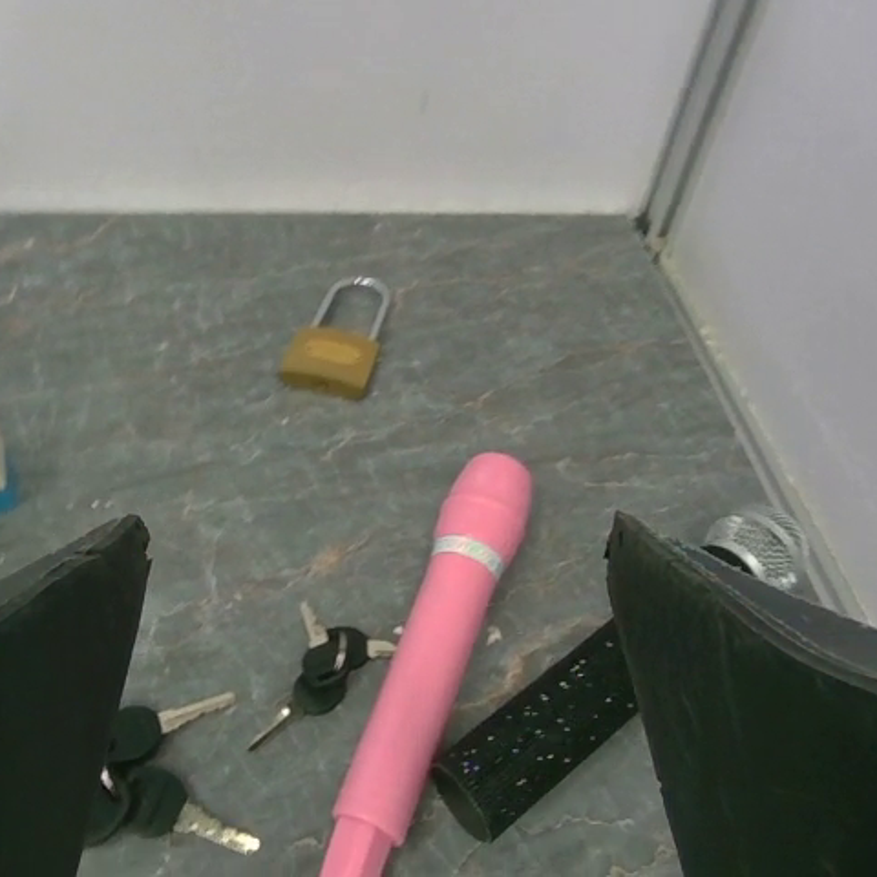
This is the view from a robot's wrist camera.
Does moving the pink tube at x=479, y=530 a short way to the right in the image take it farther from the key at x=141, y=726? Return JSON. -> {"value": "yes"}
Would at least one of these be false in the camera view: 'the black glittery tube at x=523, y=750 is right of the gripper', 'the gripper is left of the black glittery tube at x=523, y=750'? Return JSON. -> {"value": "no"}
To crop the black glittery tube at x=523, y=750 out of the photo while keeping the pink tube at x=479, y=530, which edge should you trim from: bottom or top? Return JSON. -> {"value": "bottom"}
After rotating the image a quarter turn to the right, would the key at x=141, y=726 sit below or above the black glittery tube at x=523, y=750? Return JSON. -> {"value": "above"}
